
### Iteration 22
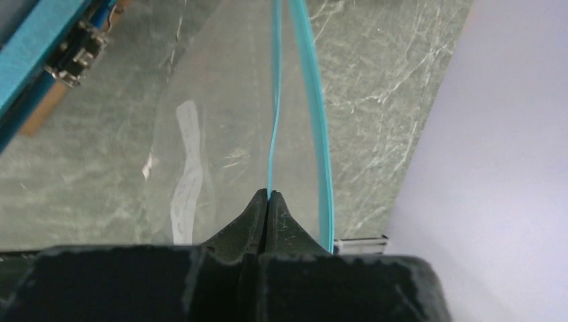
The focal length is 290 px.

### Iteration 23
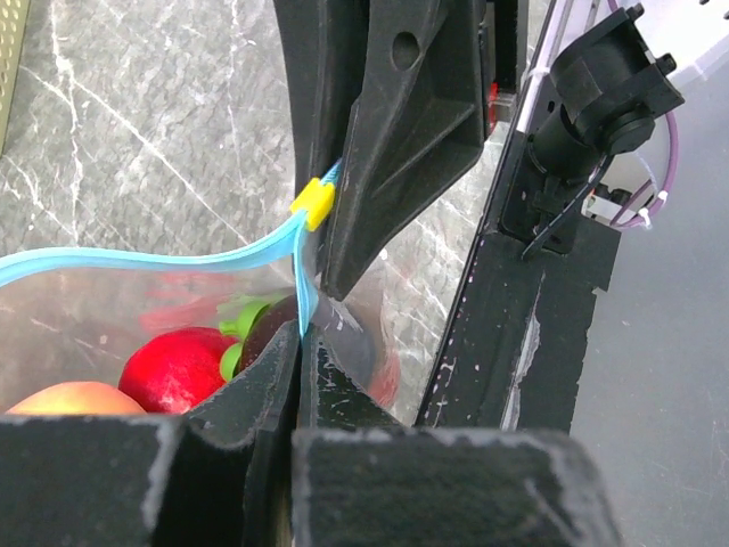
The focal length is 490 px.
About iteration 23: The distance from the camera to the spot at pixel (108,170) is 427 millimetres.
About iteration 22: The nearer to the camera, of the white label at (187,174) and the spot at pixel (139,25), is the spot at pixel (139,25).
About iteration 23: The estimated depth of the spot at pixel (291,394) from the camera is 94 millimetres.
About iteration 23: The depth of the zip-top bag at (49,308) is 378 millimetres.
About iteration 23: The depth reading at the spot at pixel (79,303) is 384 millimetres.
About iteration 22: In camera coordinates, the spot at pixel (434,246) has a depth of 669 millimetres.
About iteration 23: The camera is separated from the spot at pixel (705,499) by 414 millimetres.
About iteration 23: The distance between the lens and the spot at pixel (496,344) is 429 millimetres.
